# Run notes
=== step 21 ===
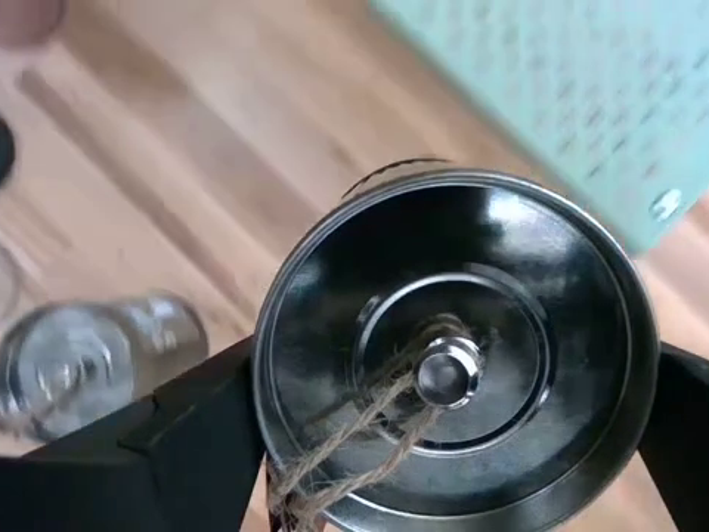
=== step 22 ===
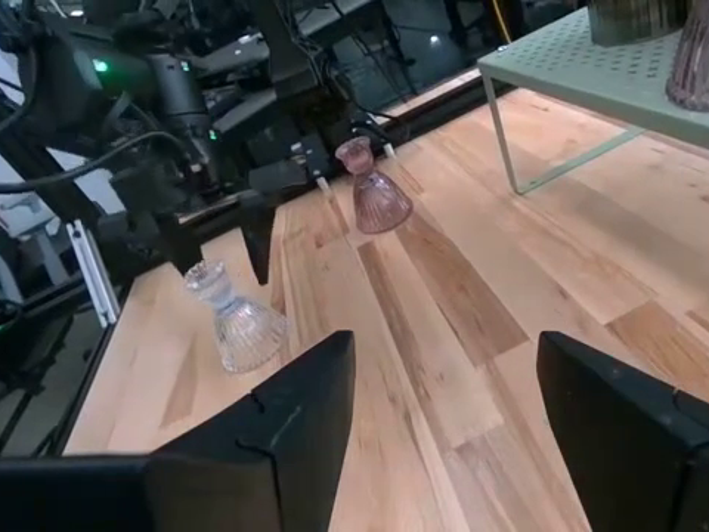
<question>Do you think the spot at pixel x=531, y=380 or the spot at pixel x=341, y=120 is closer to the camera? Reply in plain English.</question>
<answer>Of the spot at pixel x=531, y=380 and the spot at pixel x=341, y=120, the lower depth value goes to the spot at pixel x=531, y=380.</answer>
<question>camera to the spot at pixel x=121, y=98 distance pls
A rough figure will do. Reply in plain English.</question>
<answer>In this image, the depth of the spot at pixel x=121, y=98 is roughly 14 in.</answer>
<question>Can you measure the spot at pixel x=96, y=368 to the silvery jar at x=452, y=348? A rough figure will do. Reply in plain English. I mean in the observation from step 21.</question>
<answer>Going straight from the spot at pixel x=96, y=368 to the silvery jar at x=452, y=348 covers 10 in.</answer>
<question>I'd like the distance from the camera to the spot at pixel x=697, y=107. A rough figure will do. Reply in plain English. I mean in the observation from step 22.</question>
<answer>The spot at pixel x=697, y=107 sits 8 in from the camera.</answer>
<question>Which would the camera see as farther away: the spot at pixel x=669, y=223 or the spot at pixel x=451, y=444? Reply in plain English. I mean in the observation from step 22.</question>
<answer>For the spot at pixel x=669, y=223 versus the spot at pixel x=451, y=444, the deeper object is the spot at pixel x=669, y=223.</answer>
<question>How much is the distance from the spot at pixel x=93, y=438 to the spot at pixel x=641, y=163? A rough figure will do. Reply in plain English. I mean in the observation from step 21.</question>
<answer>Straight-line distance, the spot at pixel x=93, y=438 to the spot at pixel x=641, y=163: 8 in.</answer>
